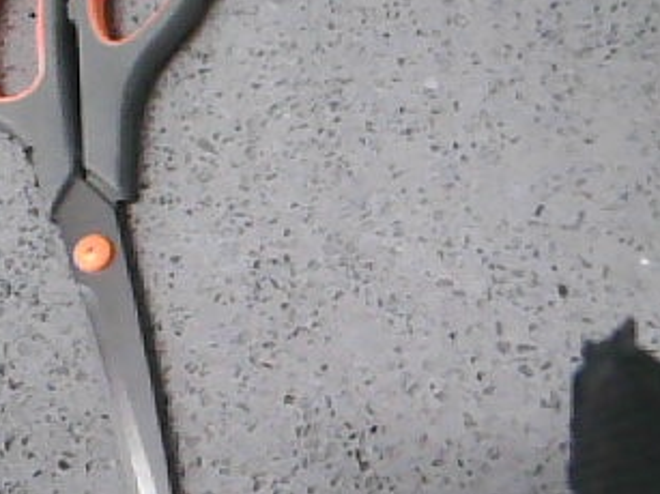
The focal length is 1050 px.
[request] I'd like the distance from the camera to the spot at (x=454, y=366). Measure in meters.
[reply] about 0.243 meters
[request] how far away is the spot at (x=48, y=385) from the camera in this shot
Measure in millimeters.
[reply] about 260 millimeters
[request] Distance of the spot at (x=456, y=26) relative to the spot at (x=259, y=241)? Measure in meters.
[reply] about 0.080 meters
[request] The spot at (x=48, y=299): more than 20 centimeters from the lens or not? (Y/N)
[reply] Y
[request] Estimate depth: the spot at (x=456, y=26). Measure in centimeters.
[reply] about 28.3 centimeters
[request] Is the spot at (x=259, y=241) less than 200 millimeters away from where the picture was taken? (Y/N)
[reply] N
